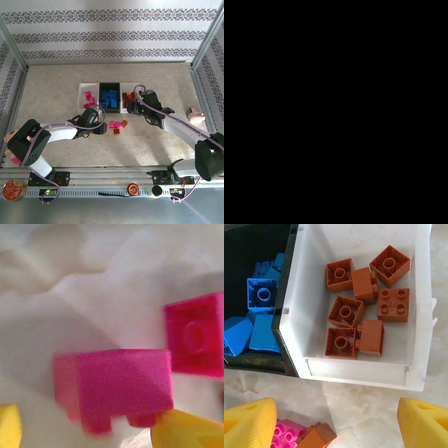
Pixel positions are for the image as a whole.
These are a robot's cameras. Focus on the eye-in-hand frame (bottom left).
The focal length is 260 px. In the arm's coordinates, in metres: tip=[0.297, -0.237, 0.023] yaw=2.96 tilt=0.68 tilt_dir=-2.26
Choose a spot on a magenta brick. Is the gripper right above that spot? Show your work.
Magenta brick: pixel (113, 385)
Where the gripper would land: (84, 419)
Offset right in the picture ≈ -0.001 m
Offset up in the picture ≈ 0.014 m
Picture right, in the arm's axes = (cos(yaw), sin(yaw)) = (cos(2.96), sin(2.96)) = (-0.984, 0.181)
Picture up, in the arm's axes = (-sin(yaw), cos(yaw)) = (-0.181, -0.984)
Move = offset right · picture right + offset up · picture up = -0.001 · (-0.984, 0.181) + 0.014 · (-0.181, -0.984) = (-0.002, -0.014) m
Goal = tip + move = (0.297, -0.237) + (-0.002, -0.014) = (0.295, -0.251) m
Length of the move = √((-0.002)² + (-0.014)²) = 0.014 m
Lined up (within 0.02 m)? 0.014 < 0.02, so yes
